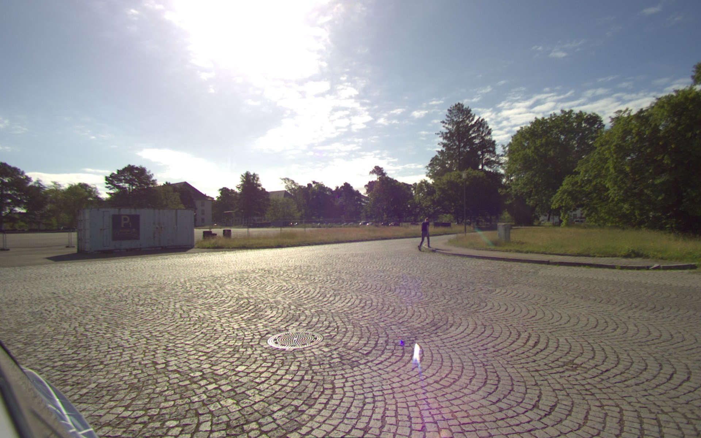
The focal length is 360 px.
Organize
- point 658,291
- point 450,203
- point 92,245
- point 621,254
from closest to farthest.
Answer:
1. point 658,291
2. point 621,254
3. point 92,245
4. point 450,203

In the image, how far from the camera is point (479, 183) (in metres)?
67.3

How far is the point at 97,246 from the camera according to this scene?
20548mm

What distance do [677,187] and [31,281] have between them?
118 ft

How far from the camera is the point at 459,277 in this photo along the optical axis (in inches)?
384

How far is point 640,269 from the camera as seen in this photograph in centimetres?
1073

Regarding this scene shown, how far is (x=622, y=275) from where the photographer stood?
368 inches

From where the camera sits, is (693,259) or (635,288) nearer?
(635,288)

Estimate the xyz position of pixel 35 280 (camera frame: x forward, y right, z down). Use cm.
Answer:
(1041, -885, 176)

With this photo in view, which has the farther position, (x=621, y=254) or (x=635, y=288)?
(x=621, y=254)

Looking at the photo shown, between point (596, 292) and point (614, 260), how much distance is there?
594 centimetres

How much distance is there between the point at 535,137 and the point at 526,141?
133 centimetres

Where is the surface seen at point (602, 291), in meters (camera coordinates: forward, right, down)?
(7.26, 5.14, 1.43)

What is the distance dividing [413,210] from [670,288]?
2726 inches

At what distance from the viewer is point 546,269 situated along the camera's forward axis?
10.8 m

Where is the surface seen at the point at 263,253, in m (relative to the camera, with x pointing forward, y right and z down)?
(20.03, -4.50, 1.89)

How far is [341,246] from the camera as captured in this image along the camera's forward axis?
82.9ft

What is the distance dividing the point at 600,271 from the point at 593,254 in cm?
351

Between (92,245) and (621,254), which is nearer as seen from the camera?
(621,254)

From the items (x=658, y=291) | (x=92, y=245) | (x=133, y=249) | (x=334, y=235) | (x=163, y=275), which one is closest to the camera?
(x=658, y=291)

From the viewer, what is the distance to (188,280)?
9.80 m

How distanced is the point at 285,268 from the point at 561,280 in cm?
787

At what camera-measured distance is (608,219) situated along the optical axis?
107 ft
